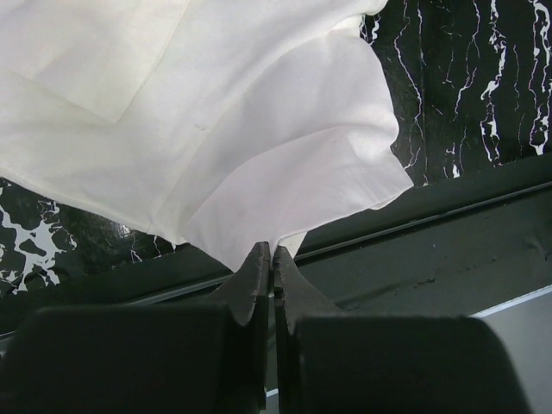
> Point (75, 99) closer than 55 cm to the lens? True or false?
True.
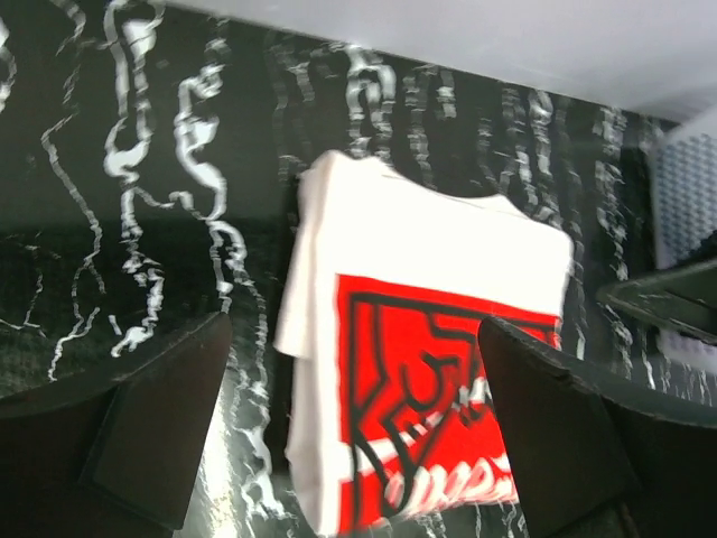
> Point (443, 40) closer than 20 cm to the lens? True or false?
False.
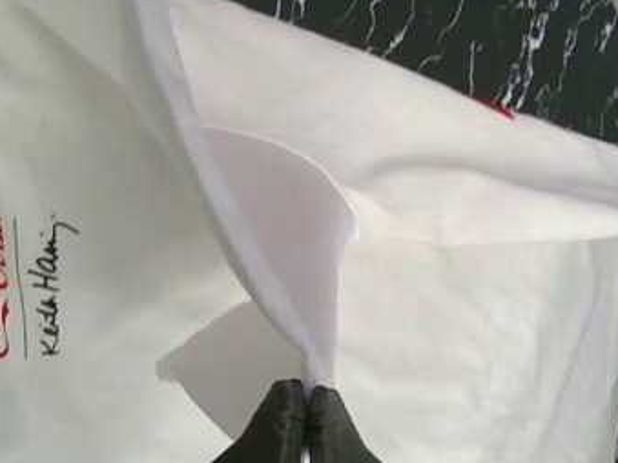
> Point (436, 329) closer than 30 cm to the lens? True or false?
False.
